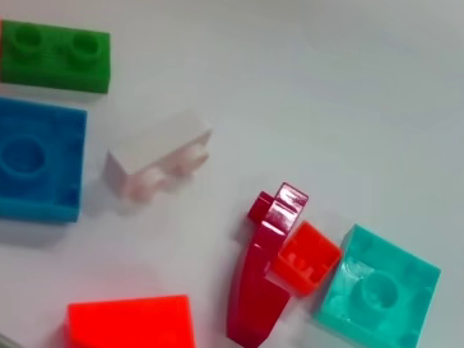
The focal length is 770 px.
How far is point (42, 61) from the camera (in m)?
0.229
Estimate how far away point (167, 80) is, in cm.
25.1
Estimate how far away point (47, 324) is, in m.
0.212
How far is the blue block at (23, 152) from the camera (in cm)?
21.9
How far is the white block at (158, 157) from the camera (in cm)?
23.0
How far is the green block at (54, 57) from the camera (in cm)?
22.7
